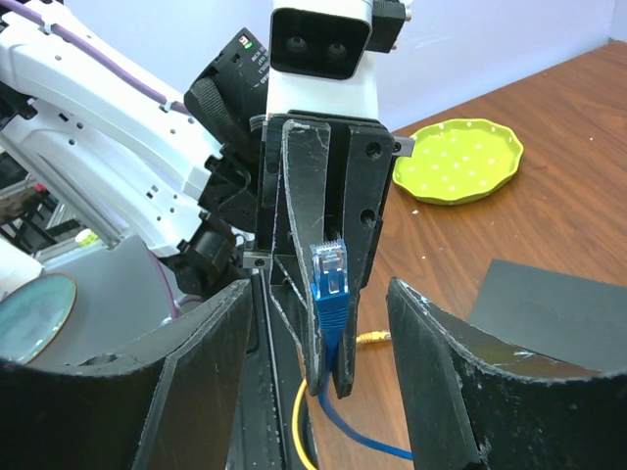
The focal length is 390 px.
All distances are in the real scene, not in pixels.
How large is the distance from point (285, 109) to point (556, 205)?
0.450 meters

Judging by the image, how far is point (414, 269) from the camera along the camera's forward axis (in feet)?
1.656

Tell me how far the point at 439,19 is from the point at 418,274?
1.463 ft

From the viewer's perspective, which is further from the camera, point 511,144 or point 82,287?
point 82,287

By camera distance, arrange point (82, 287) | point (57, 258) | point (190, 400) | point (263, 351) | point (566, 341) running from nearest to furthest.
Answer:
point (190, 400), point (566, 341), point (263, 351), point (82, 287), point (57, 258)

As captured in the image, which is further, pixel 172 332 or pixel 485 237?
pixel 485 237

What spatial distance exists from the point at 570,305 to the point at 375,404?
0.223 meters

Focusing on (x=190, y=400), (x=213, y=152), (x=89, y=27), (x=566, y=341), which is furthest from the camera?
(x=89, y=27)

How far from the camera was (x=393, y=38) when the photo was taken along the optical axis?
174 mm

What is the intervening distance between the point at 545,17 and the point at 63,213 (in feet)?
3.864

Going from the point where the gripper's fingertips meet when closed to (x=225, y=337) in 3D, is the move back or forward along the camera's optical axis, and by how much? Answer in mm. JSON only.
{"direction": "back", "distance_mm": 40}

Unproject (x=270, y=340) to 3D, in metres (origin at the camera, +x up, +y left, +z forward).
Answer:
(-0.129, 0.066, 0.501)

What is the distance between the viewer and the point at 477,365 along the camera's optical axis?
0.067m

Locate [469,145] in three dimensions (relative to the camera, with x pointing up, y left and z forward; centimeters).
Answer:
(15.4, -23.9, 61.7)

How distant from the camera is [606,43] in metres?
0.721

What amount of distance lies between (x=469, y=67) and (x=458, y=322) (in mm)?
737

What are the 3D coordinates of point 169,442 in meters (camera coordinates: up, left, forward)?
(-0.038, 0.028, 0.071)

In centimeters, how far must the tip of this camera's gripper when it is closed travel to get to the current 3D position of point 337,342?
3.0

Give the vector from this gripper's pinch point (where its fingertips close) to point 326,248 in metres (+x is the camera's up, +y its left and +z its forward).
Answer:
(0.015, -0.003, -0.017)

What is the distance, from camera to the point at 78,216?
0.673 metres

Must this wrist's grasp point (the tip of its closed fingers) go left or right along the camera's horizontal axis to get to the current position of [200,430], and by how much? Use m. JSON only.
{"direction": "left", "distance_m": 0.026}

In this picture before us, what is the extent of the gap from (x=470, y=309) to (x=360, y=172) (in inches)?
12.61

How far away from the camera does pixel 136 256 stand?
71.9 cm

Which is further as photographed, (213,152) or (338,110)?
(213,152)

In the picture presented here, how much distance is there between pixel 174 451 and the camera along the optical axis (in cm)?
7.4

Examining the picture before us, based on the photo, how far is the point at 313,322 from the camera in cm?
16.5

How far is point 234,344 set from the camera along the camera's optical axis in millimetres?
121
